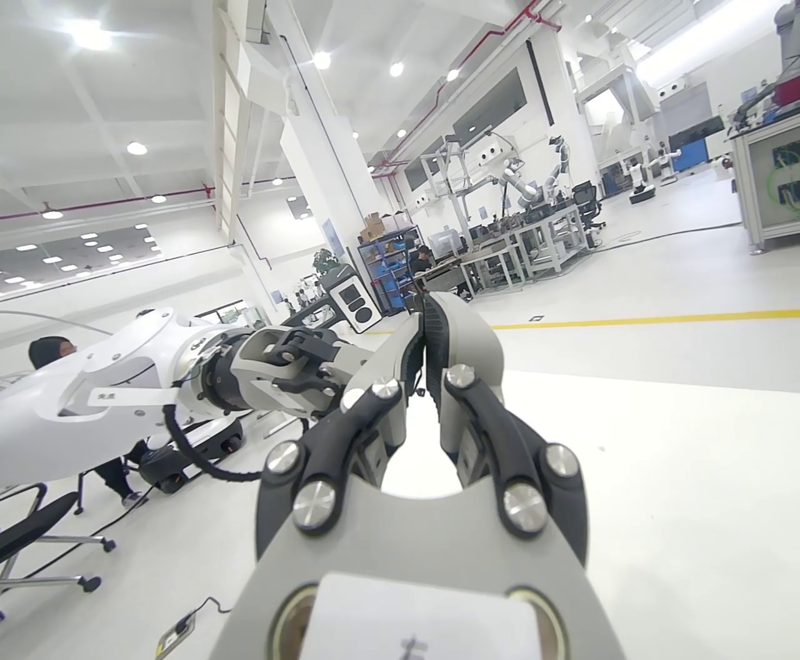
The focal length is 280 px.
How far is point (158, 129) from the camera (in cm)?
506.9
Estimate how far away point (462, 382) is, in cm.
8.4
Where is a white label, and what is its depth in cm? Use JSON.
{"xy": [359, 617], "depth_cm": 4.5}
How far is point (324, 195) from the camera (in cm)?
444.6
